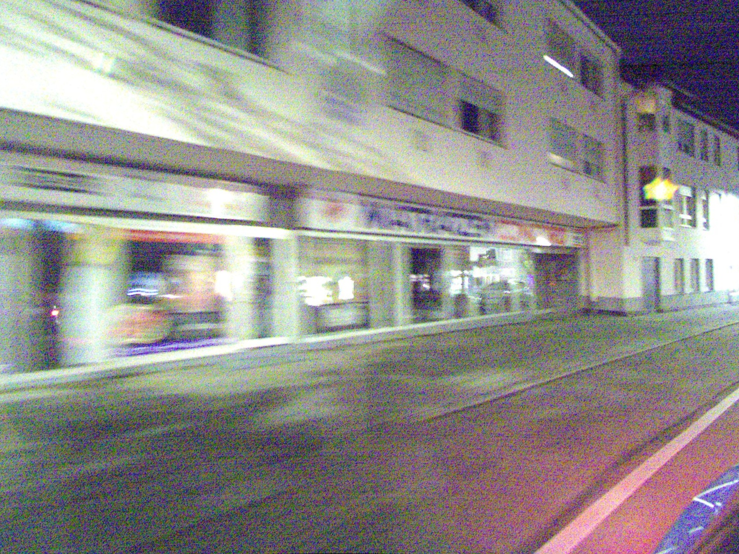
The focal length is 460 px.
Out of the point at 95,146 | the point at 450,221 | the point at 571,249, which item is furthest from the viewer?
the point at 571,249

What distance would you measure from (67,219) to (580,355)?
28.5 ft

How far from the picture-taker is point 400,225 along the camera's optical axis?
35.2ft

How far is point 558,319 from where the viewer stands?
50.1 ft

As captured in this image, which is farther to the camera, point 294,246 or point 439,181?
point 439,181

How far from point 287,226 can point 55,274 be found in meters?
3.85

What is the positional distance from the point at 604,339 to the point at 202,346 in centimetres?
868

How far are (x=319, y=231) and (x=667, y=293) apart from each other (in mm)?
16917

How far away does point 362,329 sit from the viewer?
998 centimetres

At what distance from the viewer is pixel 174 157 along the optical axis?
21.6ft

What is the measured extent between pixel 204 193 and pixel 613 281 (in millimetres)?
15930

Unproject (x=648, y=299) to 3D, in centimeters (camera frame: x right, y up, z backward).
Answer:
(1100, -87, -1891)

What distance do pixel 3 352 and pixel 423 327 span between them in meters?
8.47

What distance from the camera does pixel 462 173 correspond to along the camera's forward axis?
1024cm

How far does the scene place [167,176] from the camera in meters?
6.91

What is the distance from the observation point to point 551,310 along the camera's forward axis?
731 inches

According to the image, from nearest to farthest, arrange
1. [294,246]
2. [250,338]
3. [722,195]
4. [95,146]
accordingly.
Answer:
[95,146]
[294,246]
[250,338]
[722,195]

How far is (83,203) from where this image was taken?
607 cm

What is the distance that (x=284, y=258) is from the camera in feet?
28.0

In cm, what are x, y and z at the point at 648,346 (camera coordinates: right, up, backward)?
(575, -139, -989)

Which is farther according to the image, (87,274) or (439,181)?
(439,181)

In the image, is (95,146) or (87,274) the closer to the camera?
(95,146)

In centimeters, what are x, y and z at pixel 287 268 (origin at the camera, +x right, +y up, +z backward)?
(-156, 16, -855)
